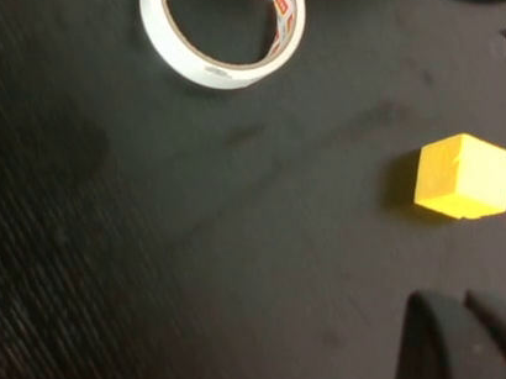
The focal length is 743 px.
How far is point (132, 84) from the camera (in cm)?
38.9
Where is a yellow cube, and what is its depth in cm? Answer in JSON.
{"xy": [463, 175], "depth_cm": 41.4}
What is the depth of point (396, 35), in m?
0.462
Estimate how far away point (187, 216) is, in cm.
38.5
